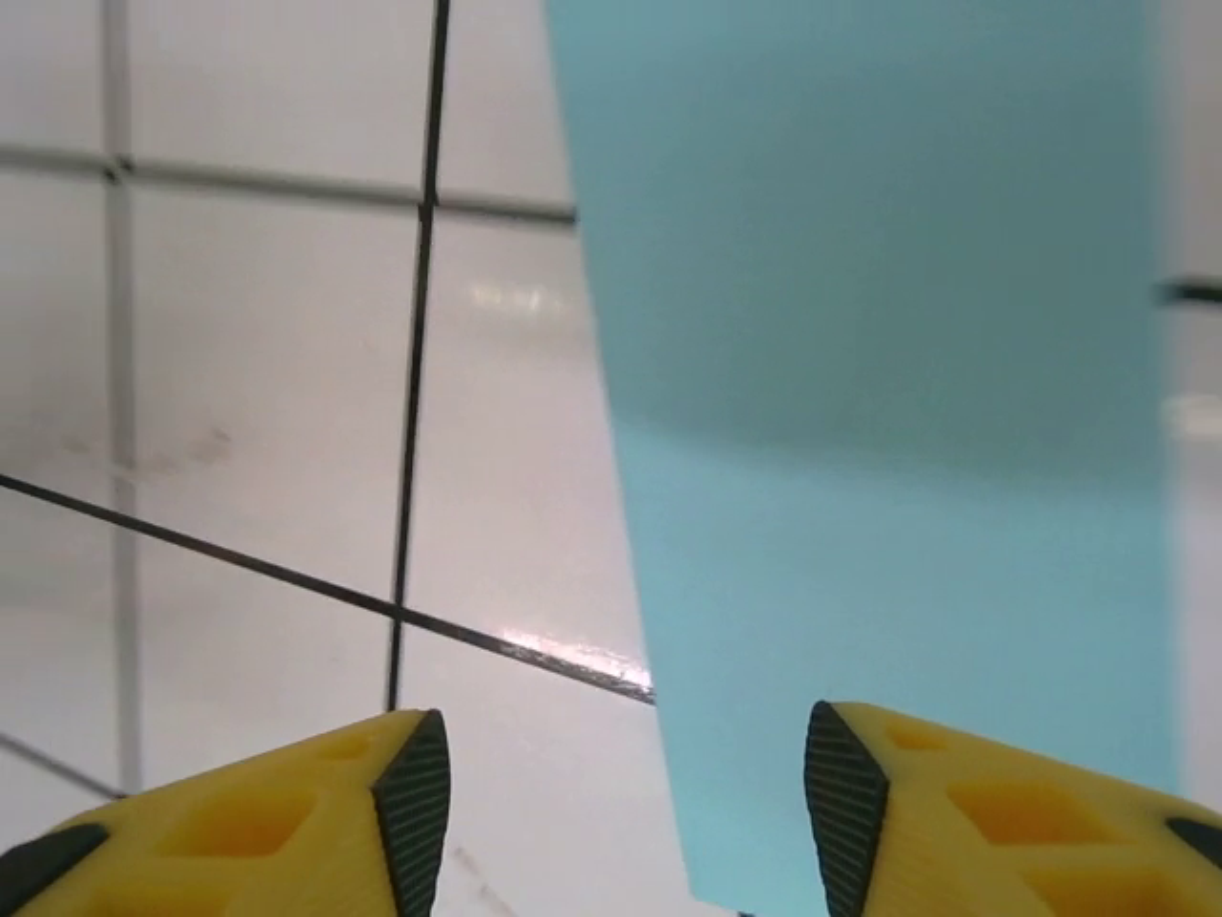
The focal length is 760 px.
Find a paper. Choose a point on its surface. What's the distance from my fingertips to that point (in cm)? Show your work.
Where the fingertips would meet: pixel (627, 745), depth ≈ 9.3 cm
Paper: pixel (879, 383), depth ≈ 14.1 cm
Ahead = object depth − fingertip depth = 14.1 − 9.3 = 4.8 cm
Right of the fingertips ≈ 4.8 cm
Down from the fingertips ≈ -5.0 cm
Straight-line distance = √(ahead² + right² + down²) = √(4.8² + 4.8² + (-5.0)²) = 8.4 cm
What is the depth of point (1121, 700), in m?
0.136
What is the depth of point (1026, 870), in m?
0.057
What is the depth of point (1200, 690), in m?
0.131
